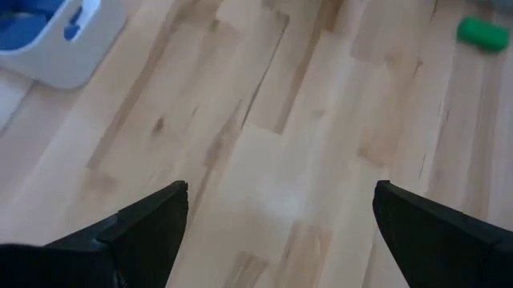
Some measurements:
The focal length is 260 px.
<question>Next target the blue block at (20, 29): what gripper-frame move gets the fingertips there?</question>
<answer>26.1 centimeters to the left, 7.9 centimeters up, 19.9 centimeters forward</answer>
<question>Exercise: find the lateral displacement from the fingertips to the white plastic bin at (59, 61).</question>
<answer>19.5 centimeters to the left</answer>
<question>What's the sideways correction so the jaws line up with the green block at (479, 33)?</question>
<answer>28.2 centimeters to the right</answer>
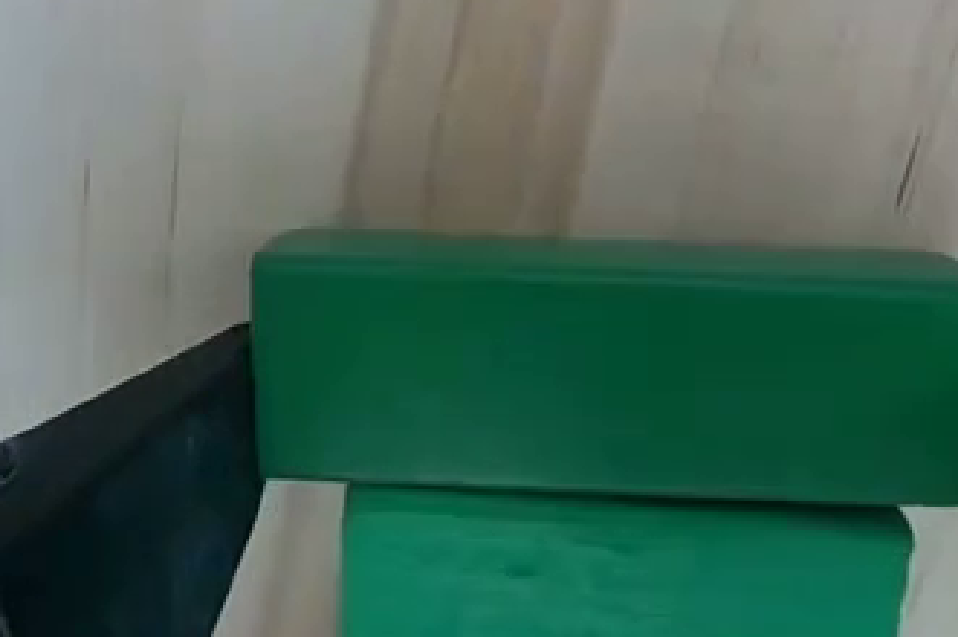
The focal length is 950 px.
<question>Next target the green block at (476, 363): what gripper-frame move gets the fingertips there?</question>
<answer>1.7 centimeters to the left, 1.4 centimeters up, 2.2 centimeters back</answer>
